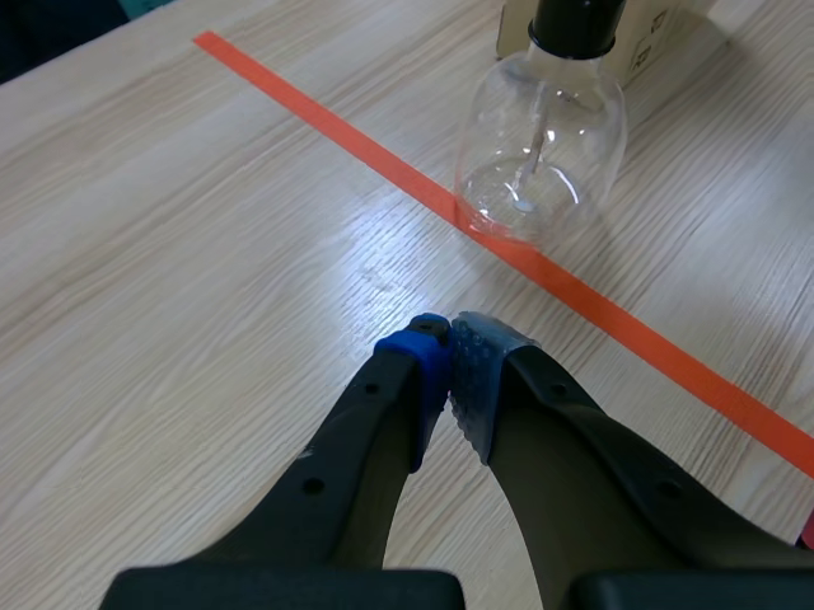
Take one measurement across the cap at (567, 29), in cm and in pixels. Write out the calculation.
True size ≈ 3.7 cm
Edges: (529, 29), (614, 29)
Size in pixels = 614 − 529 = 85 px
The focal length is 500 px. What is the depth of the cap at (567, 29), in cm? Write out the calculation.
Distance from the camera = focal length × true size ÷ size in pixels = 500 × 3.7 ÷ 85 = 21.8 cm
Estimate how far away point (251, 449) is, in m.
0.255
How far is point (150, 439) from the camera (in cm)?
25.7
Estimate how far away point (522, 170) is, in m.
0.274
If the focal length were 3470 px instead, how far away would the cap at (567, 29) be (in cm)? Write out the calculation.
Distance from the camera = focal length × true size ÷ size in pixels = 3470 × 3.7 ÷ 85 = 151.0 cm
